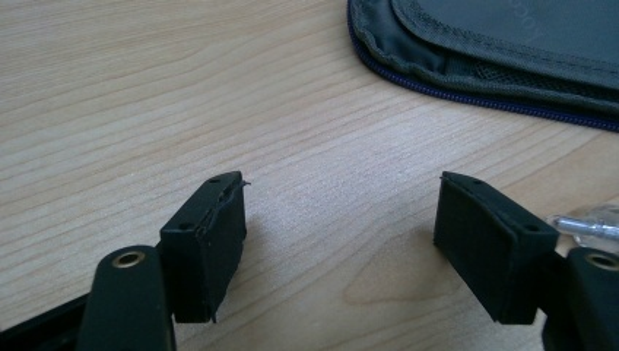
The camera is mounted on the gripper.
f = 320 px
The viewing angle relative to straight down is 30°.
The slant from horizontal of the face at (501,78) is 10°.
